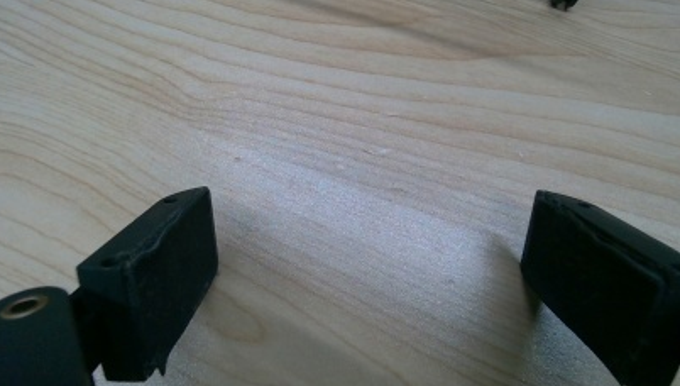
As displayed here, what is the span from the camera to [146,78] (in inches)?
5.12

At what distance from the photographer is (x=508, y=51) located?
13.7 centimetres

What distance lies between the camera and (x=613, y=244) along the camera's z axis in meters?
0.064

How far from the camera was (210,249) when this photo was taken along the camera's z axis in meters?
0.093

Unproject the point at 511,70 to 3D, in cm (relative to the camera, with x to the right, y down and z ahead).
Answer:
(6.2, -4.4, 13.3)

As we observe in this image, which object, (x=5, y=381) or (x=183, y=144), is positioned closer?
(x=5, y=381)

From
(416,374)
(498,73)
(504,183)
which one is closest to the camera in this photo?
(416,374)

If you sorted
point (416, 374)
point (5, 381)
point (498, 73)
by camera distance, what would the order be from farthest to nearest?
point (498, 73)
point (416, 374)
point (5, 381)

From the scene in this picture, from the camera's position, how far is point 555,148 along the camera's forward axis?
118 millimetres

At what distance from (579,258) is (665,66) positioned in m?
0.113

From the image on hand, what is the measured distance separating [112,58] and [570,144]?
0.534 ft

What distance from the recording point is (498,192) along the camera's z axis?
11.0cm

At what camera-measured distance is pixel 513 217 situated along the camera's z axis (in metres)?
0.107

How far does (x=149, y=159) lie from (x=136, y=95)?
1.11 inches

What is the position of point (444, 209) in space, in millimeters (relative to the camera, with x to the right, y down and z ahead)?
(30, 5, 108)

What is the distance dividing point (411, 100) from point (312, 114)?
0.034m

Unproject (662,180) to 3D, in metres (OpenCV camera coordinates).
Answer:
(0.099, -0.004, 0.112)

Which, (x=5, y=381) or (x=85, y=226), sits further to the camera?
(x=85, y=226)

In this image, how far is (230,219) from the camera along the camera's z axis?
10.6 centimetres

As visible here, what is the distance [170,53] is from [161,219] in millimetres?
90

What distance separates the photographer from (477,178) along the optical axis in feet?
0.369

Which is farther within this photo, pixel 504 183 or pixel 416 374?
pixel 504 183

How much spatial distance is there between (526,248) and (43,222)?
0.446 ft
